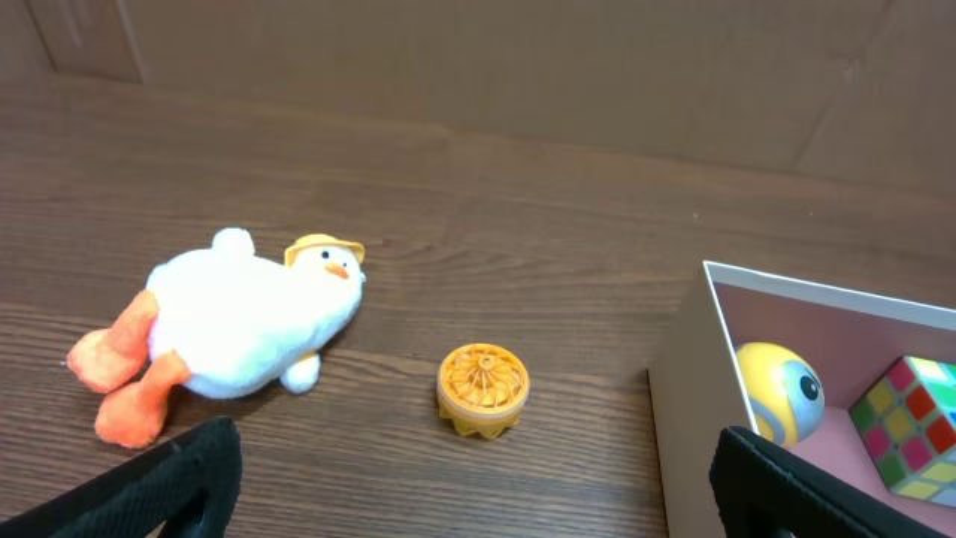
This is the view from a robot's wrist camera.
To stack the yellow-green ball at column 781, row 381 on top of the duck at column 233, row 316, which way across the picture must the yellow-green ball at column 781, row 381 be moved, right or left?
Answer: left
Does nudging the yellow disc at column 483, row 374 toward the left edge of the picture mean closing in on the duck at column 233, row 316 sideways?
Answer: yes
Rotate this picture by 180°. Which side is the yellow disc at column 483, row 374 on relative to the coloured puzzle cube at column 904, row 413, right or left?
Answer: right
